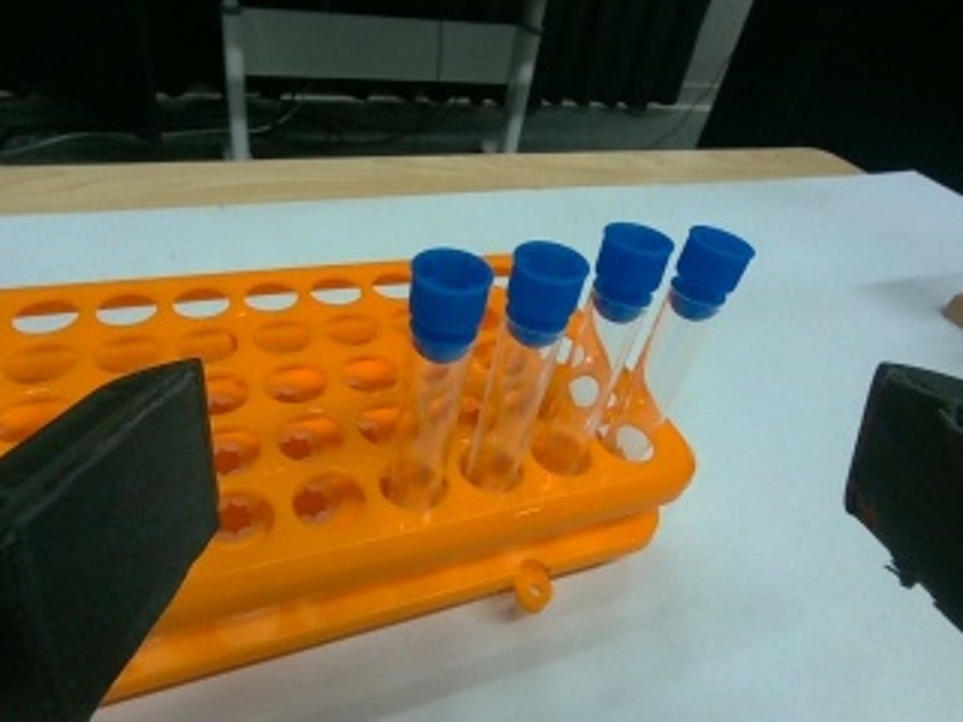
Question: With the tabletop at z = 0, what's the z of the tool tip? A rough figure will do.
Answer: The tips are 108 mm up.

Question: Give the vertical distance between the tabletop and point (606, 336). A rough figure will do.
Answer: Its height is 92 mm.

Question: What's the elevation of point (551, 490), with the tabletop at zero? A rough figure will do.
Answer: It's 48 mm up.

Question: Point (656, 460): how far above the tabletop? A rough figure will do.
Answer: Its height is 47 mm.

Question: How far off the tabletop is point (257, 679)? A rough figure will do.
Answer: It's 0 mm up.

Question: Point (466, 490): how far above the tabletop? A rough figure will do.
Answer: Its height is 48 mm.

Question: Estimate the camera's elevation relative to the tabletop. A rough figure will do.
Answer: The camera is at 185 mm.

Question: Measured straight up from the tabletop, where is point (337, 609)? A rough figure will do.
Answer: Its height is 21 mm.

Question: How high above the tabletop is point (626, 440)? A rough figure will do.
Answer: Its height is 52 mm.

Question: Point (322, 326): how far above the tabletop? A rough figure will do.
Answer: It's 47 mm up.

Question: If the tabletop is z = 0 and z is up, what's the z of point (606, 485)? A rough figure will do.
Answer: It's 47 mm up.

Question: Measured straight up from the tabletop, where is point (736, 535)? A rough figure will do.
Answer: It's 0 mm up.

